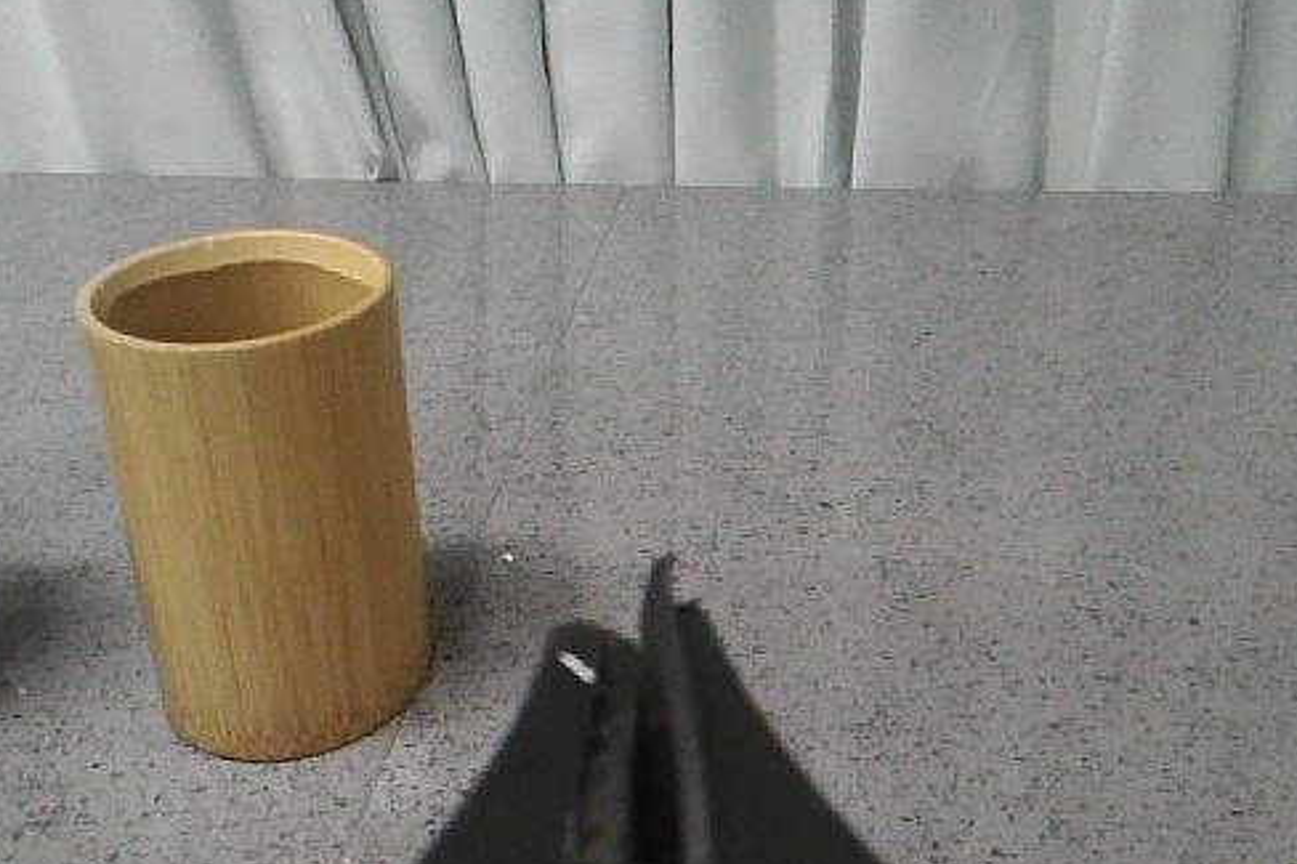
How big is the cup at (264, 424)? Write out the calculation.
True span ≈ 15.1 cm
Edge pixels: (222, 234), (335, 746)
Span in the image = sqrt((335 - 222)^2 + (746 - 234)^2) = 524 px
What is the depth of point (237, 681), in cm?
35.8
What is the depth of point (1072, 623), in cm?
41.5
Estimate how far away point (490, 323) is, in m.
0.640
